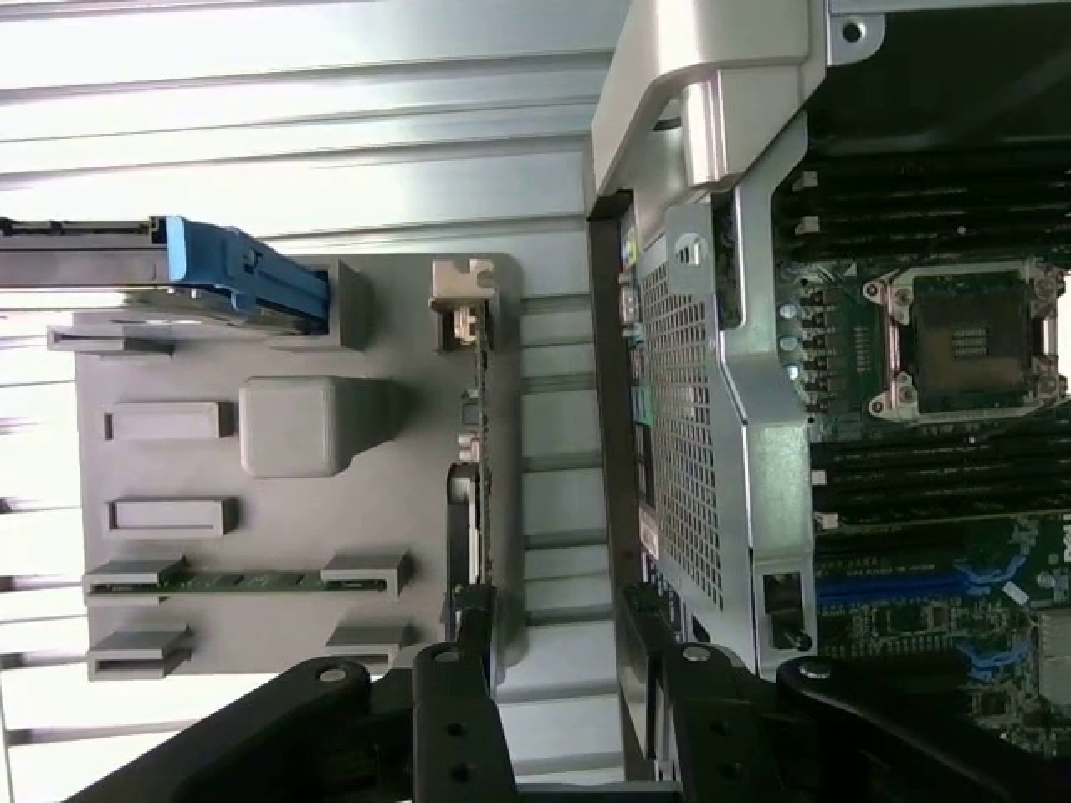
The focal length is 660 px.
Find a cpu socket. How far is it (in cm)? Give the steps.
Pixel: (968, 330)
Opposite edges: (885, 344), (1054, 339)
Size in the image = √((1054 − 885)² + (344 − 339)²) = 169 px
Actual size ≈ 8.1 cm
Depth = focal length × actual size / size in the image = 660 × 8.1 / 169 = 31.6 cm
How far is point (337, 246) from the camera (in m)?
0.327
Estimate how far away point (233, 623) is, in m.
0.327
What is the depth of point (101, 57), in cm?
32.0
